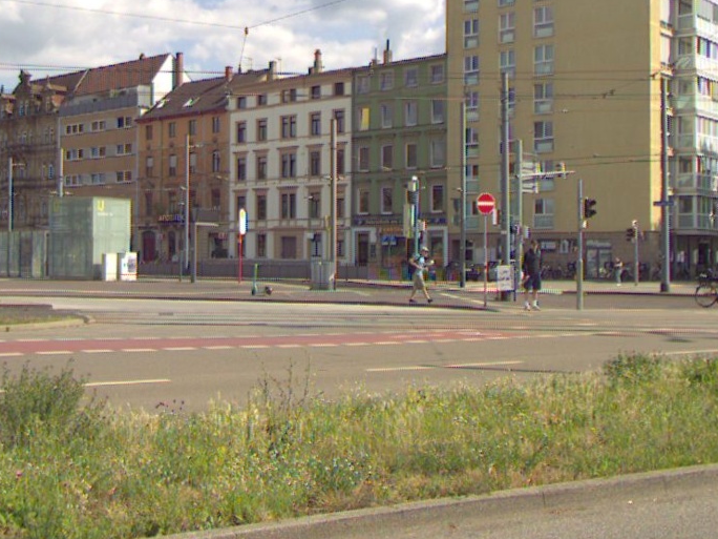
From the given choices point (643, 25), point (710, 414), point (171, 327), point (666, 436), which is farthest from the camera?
point (643, 25)

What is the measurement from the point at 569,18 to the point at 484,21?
22.1ft

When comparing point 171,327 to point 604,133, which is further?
point 604,133

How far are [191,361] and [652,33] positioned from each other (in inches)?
2719

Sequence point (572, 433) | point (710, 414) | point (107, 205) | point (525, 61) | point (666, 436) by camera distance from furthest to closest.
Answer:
point (525, 61) → point (107, 205) → point (710, 414) → point (572, 433) → point (666, 436)

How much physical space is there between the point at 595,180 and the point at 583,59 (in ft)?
27.3

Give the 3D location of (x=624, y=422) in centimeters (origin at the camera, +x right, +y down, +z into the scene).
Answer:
(196, 111, 846)

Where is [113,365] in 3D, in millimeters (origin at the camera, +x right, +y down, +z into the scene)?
(-2914, 1103, 12029)

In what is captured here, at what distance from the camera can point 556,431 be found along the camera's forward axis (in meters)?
8.05

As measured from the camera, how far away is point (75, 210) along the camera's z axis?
52.2 m

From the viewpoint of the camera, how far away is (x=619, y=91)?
7575cm

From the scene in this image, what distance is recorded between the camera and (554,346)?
1681 centimetres

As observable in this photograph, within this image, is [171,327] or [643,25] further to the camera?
[643,25]

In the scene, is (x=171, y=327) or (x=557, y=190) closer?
(x=171, y=327)

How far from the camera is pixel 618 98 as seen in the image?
249ft

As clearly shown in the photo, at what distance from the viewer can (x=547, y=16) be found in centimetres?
7859

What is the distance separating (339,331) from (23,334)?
18.7 ft

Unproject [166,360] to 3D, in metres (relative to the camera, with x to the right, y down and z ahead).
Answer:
(-2.41, 1.10, 12.72)

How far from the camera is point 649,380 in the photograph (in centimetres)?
1092

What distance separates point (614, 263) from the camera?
64559mm

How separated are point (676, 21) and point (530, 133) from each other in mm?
12205

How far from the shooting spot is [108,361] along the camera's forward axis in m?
12.2

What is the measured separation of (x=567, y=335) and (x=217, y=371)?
8924 millimetres
